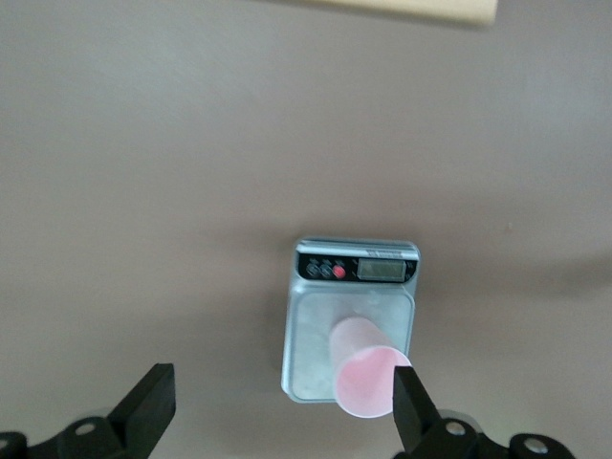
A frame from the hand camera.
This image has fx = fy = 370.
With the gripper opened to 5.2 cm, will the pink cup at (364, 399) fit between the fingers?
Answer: No
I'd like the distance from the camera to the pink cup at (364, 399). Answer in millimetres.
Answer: Around 351 mm.
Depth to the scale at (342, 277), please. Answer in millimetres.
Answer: 403 mm, roughly.
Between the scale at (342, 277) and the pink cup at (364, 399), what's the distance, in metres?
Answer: ~0.122 m
